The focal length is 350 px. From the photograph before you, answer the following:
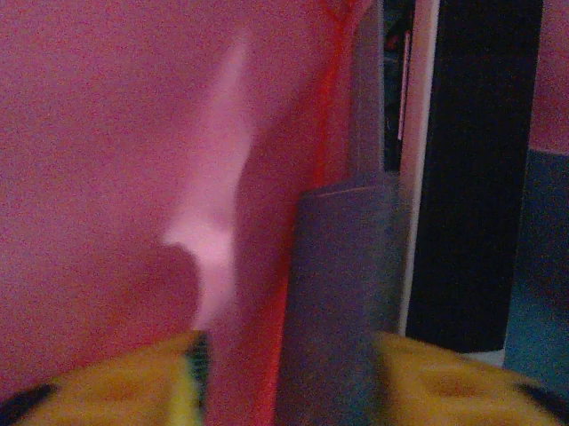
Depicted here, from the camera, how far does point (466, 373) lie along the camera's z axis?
6.9cm

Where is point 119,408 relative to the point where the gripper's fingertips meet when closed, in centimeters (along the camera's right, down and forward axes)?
(-2.9, -0.3, -3.6)

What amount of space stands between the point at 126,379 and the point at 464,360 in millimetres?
70

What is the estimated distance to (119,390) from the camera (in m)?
0.070

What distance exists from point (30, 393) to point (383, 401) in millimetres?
71

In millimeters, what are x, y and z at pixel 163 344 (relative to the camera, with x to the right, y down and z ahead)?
(-29, 31, 82)

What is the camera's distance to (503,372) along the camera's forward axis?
0.221 ft

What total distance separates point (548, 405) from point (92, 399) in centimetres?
8.0

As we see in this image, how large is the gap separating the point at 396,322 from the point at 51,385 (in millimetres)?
75

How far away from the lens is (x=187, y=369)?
7.8 centimetres

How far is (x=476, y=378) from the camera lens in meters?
0.067

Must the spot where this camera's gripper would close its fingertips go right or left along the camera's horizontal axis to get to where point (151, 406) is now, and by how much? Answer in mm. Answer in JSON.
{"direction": "left", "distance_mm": 24}

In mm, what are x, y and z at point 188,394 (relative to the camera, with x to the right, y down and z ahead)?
(-22, 42, 79)

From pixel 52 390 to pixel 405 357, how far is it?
0.228ft

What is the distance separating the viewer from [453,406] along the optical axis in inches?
2.27

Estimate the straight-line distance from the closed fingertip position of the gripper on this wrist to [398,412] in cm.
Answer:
3.3

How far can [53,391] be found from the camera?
62 mm

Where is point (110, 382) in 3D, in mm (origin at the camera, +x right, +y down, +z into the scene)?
(-36, 35, 70)

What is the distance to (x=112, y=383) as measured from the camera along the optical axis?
0.070m

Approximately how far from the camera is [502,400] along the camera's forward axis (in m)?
0.059

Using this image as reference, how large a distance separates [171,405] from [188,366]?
0.011m
